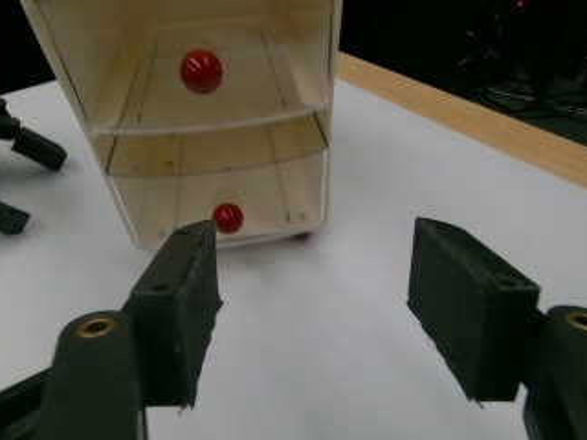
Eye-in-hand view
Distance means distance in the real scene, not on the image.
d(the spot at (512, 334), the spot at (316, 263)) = 19.5 cm
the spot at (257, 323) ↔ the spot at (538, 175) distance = 26.4 cm
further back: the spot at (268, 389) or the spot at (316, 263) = The spot at (316, 263)
